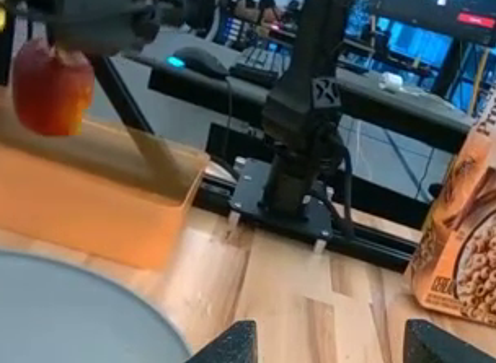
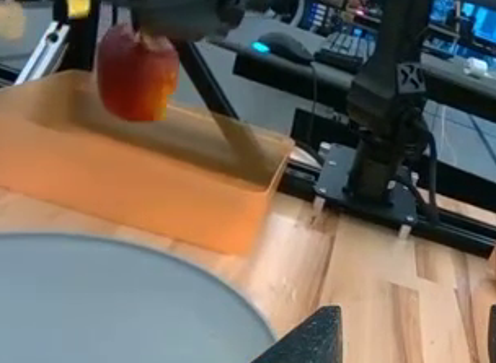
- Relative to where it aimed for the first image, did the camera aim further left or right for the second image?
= left
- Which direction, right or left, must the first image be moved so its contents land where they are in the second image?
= right
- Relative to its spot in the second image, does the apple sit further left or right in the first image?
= left
